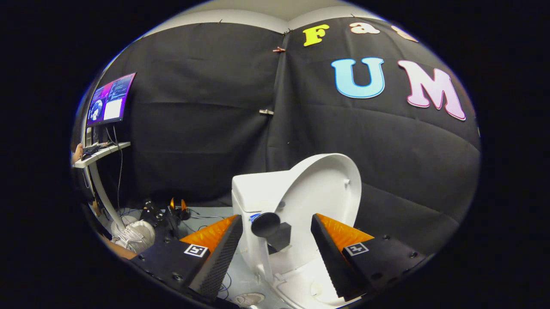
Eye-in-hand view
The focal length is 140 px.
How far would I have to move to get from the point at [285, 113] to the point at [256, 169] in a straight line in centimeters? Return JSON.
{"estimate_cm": 57.8}

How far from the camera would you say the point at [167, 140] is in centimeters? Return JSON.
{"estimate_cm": 77.2}

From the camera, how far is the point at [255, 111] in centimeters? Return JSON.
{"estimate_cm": 103.9}

